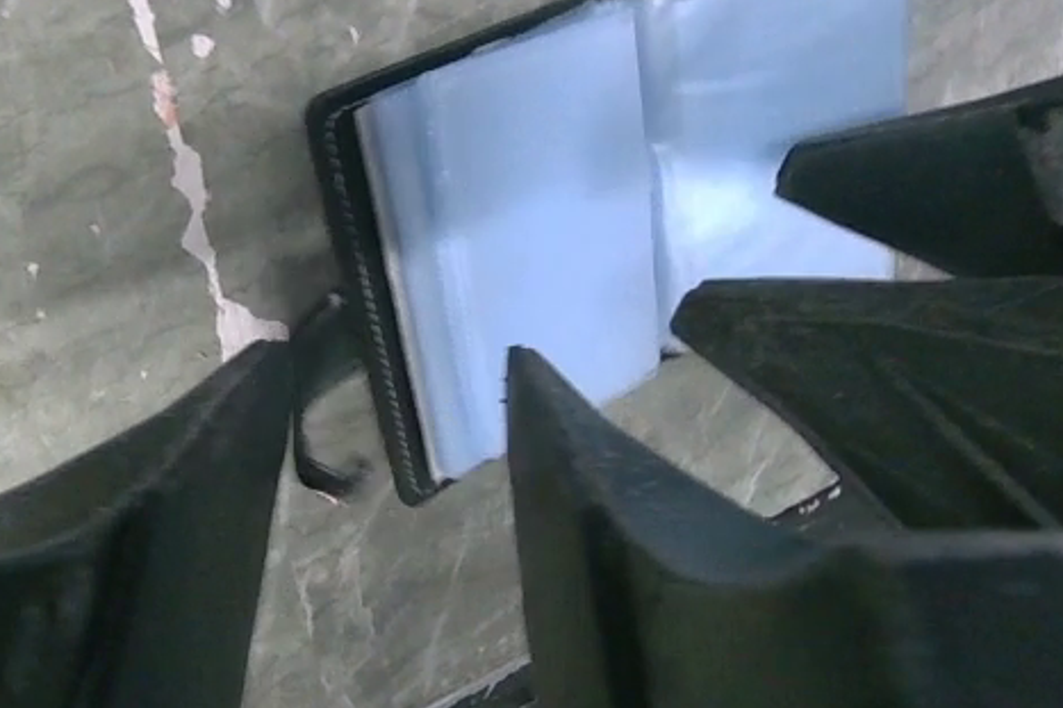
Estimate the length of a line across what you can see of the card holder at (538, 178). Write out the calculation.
Physical size: about 13.7 cm
Edge pixels: (350, 305), (902, 92)
Size in the image = sqrt((902 - 350)^2 + (305 - 92)^2) = 592 px
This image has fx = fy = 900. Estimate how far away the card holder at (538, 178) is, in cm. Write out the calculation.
Distance = focal length * physical size / size in the image = 900 * 13.7 / 592 = 20.8 cm
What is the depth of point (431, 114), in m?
0.171
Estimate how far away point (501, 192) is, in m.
0.186
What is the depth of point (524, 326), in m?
0.202
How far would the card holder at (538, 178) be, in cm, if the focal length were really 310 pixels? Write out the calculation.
Distance = focal length * physical size / size in the image = 310 * 13.7 / 592 = 7.2 cm
